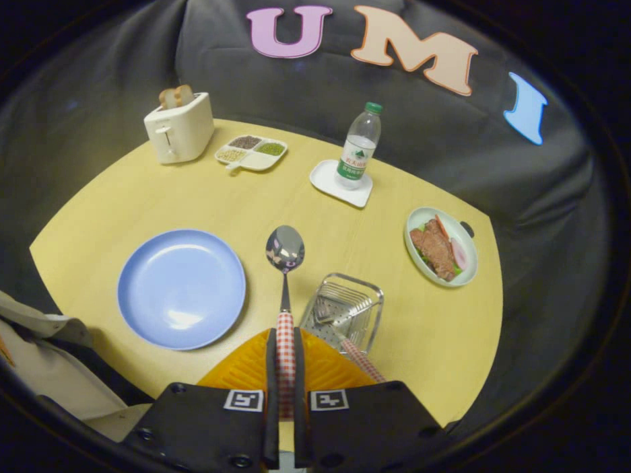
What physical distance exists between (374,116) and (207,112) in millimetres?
434

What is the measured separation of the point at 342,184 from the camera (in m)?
0.474

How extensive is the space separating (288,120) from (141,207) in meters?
0.558

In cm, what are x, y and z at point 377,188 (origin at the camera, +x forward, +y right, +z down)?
(51.2, 15.3, -13.5)

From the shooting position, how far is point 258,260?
343mm

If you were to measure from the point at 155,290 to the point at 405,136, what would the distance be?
2.457 ft

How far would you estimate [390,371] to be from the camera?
0.264 metres

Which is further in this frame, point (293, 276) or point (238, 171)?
point (238, 171)

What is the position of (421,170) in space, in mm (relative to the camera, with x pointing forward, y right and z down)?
(634, 353, -247)

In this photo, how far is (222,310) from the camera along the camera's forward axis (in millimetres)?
269

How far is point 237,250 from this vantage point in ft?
1.134

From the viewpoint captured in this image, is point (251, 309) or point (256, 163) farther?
point (256, 163)

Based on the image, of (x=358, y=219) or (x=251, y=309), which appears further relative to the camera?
(x=358, y=219)

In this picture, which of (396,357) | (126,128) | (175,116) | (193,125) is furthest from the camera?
(126,128)

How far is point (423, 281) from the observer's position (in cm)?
37.3

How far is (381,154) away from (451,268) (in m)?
0.469

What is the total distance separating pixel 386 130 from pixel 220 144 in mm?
489

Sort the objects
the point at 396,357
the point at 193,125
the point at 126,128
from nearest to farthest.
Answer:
the point at 396,357, the point at 193,125, the point at 126,128

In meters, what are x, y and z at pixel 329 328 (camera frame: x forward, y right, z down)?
(0.294, 0.024, 0.151)

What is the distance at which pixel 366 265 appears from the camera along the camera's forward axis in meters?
0.374

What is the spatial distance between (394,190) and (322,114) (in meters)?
0.361

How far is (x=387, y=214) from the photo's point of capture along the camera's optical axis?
18.11 inches

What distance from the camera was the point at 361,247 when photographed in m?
0.395
